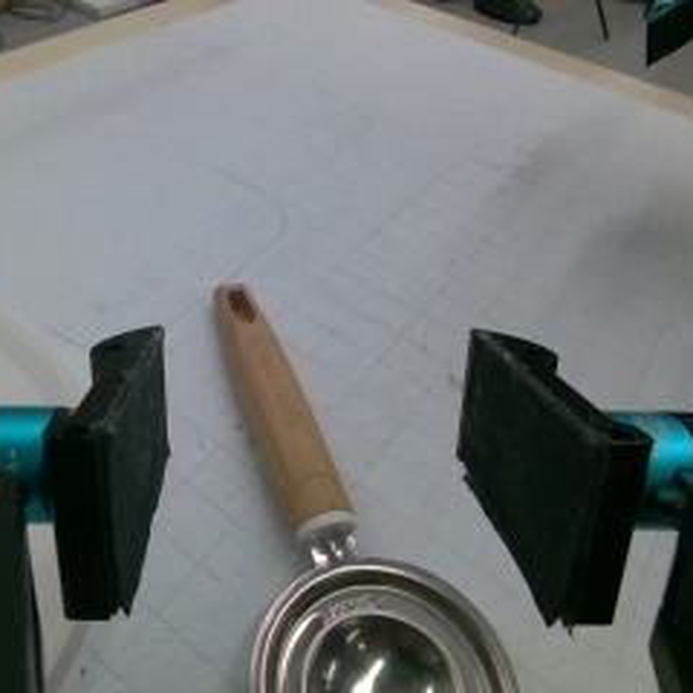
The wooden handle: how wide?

Around 2.1cm.

